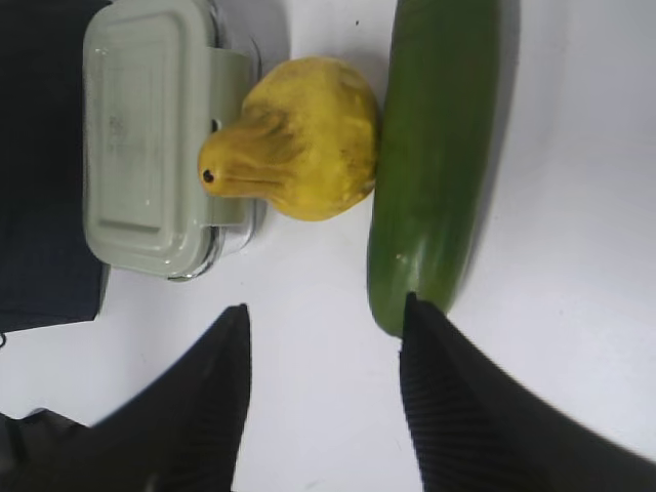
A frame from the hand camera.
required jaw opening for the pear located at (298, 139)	0.060 m
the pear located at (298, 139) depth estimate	0.203 m
